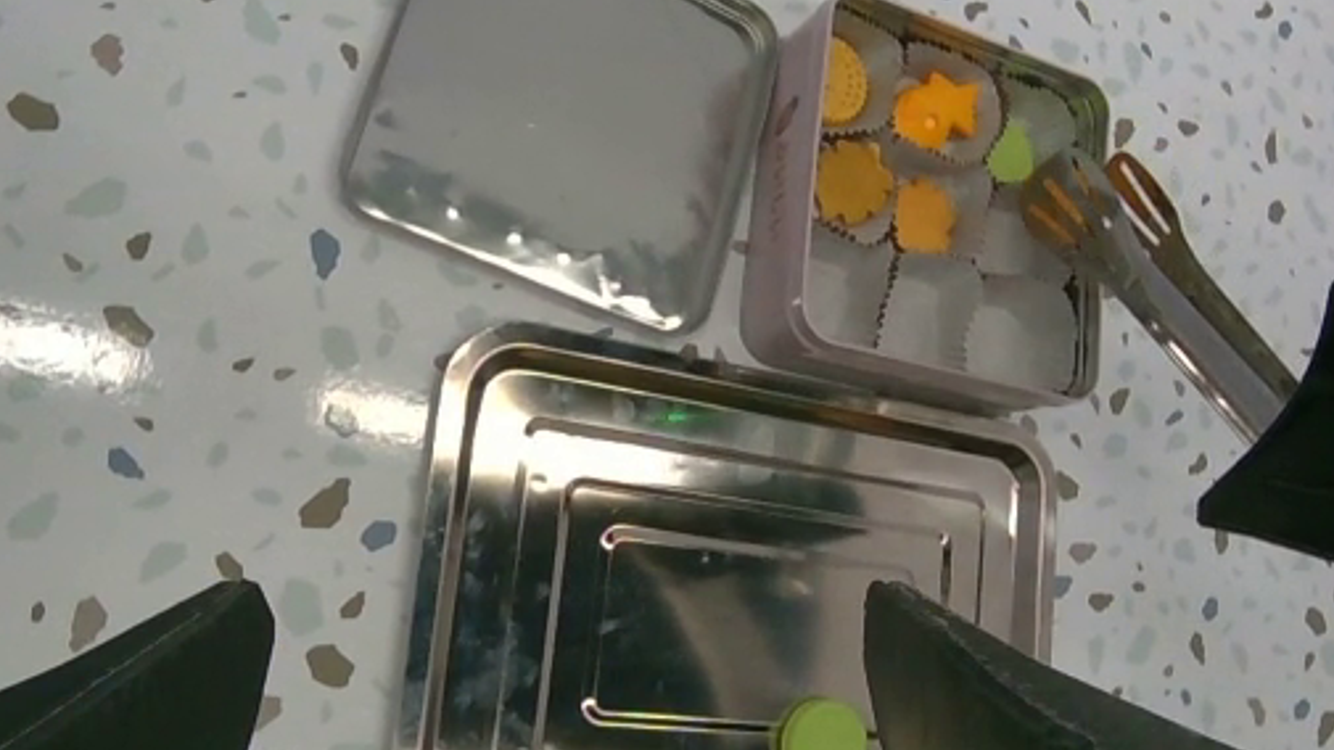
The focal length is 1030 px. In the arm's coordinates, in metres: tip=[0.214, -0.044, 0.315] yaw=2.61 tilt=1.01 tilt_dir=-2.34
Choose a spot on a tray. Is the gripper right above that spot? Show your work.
Tray: pixel (664, 529)
Going straight down, the gripper lands at: (329, 575)
Gap right in the picture ≈ 0.154 m
Gap up in the picture ≈ 0.021 m
Picture right, in the arm's axes = (cos(yaw), sin(yaw)) = (cos(2.61), sin(2.61)) = (-0.862, 0.507)
Picture up, in the arm's axes = (-sin(yaw), cos(yaw)) = (-0.507, -0.862)
Move = gap right * picture right + gap up * picture up = 0.154 * (-0.862, 0.507) + 0.021 * (-0.507, -0.862) = (-0.143, 0.060) m
New position = tip + move = (0.214, -0.044) + (-0.143, 0.060) = (0.071, 0.016) m
Length of the move = sqrt((-0.143)^2 + 0.060^2) = 0.155 m
Lined up (within 0.02 m)? 0.155 >= 0.02, so no
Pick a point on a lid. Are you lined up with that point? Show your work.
Lid: pixel (558, 125)
Going straight down, the gripper lands at: (329, 575)
Gap right in the picture ≈ 0.099 m
Gap up in the picture ≈ 0.212 m
Picture right, in the arm's axes = (cos(yaw), sin(yaw)) = (cos(2.61), sin(2.61)) = (-0.862, 0.507)
Picture up, in the arm's axes = (-sin(yaw), cos(yaw)) = (-0.507, -0.862)
Move = gap right * picture right + gap up * picture up = 0.099 * (-0.862, 0.507) + 0.212 * (-0.507, -0.862) = (-0.193, -0.133) m
New position = tip + move = (0.214, -0.044) + (-0.193, -0.133) = (0.021, -0.177) m
Length of the move = sqrt((-0.193)^2 + (-0.133)^2) = 0.234 m
Lined up (within 0.02 m)? 0.234 >= 0.02, so no
